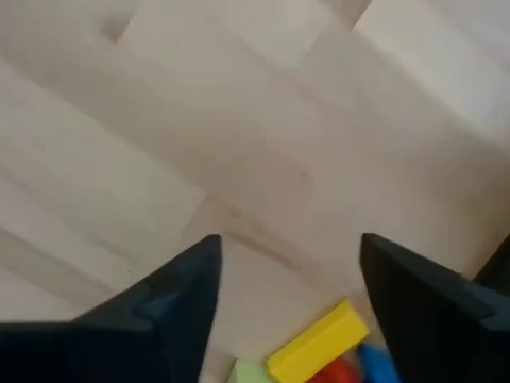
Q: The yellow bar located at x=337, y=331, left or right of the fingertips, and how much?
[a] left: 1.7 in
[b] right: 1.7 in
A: [b] right: 1.7 in
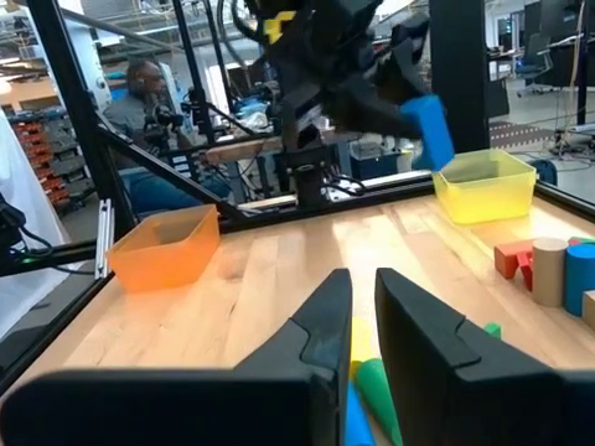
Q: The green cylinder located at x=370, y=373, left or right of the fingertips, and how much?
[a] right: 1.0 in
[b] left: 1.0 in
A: [a] right: 1.0 in
